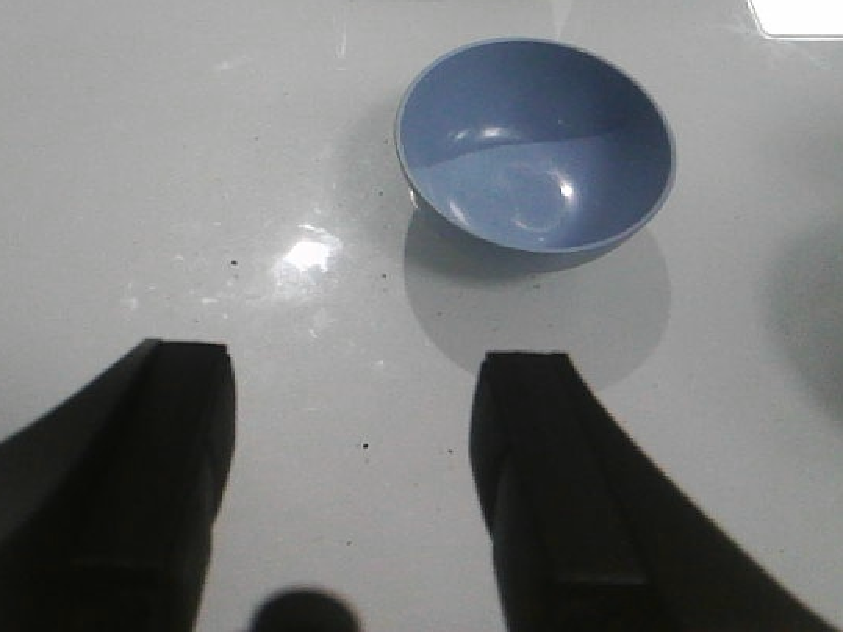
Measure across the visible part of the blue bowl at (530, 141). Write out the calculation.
Real size ≈ 13.4 cm
Edge pixels: (407, 93), (664, 200)
Size in pixels = √((664 - 407)² + (200 - 93)²) = 278 px
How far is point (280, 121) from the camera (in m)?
0.449
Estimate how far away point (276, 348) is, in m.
0.369
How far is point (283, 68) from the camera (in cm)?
47.3
